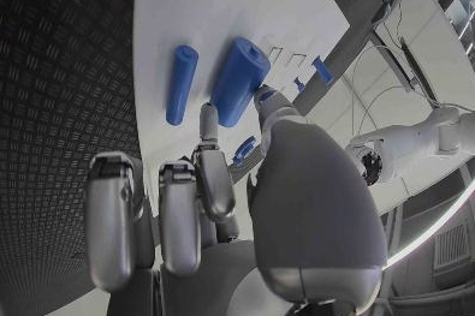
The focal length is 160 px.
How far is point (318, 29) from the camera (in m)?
0.189
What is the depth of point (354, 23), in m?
0.302
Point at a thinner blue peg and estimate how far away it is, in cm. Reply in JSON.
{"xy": [180, 82], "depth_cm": 8.8}
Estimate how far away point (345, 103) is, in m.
1.631
